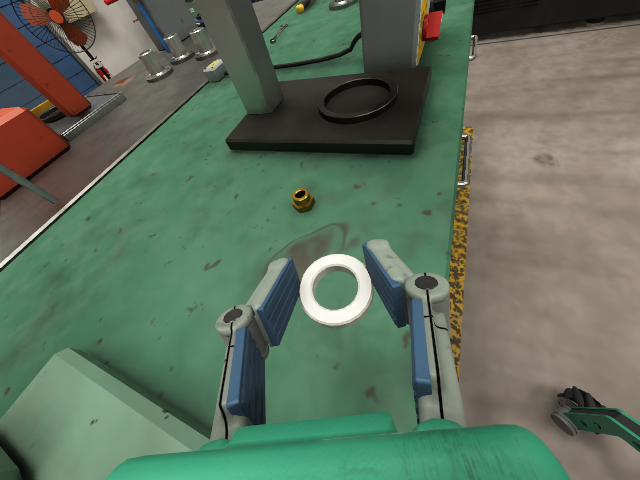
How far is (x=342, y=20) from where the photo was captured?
2.489ft

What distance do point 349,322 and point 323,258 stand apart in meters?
0.040

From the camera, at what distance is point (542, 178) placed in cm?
124.2

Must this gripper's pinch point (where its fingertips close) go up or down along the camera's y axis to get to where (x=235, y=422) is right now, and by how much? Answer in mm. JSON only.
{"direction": "down", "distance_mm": 30}

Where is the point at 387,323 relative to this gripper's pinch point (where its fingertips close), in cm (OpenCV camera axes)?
(5.8, 5.9, 9.6)

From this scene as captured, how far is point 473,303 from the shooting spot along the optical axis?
0.987 meters

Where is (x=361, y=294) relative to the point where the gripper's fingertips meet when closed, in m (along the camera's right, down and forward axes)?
(0.016, 0.009, -0.002)

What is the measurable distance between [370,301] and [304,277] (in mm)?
40

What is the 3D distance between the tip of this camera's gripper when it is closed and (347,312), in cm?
2.0

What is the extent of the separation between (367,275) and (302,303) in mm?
39

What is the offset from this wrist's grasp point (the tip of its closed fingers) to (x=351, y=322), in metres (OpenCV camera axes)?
(0.010, 0.022, -0.007)

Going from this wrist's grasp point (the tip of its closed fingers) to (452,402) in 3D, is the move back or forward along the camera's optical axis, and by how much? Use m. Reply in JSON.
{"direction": "back", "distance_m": 0.070}

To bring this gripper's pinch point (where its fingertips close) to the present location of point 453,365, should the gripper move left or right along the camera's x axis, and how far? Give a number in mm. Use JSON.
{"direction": "right", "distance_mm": 31}

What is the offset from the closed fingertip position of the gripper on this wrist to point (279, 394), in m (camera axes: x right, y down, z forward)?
(-0.042, 0.118, 0.084)

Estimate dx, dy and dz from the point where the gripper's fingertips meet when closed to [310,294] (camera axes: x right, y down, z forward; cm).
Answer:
(-1.1, 1.1, 0.5)

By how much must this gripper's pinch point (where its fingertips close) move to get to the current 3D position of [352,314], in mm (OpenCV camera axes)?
(11, 18, -7)

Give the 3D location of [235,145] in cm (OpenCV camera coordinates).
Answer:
(-16.0, -17.8, 44.4)

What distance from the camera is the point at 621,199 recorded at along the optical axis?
108.6 centimetres

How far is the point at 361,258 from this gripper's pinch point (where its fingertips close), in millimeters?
147

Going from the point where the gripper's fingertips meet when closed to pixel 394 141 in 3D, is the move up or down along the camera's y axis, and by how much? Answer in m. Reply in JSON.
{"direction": "up", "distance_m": 0.157}
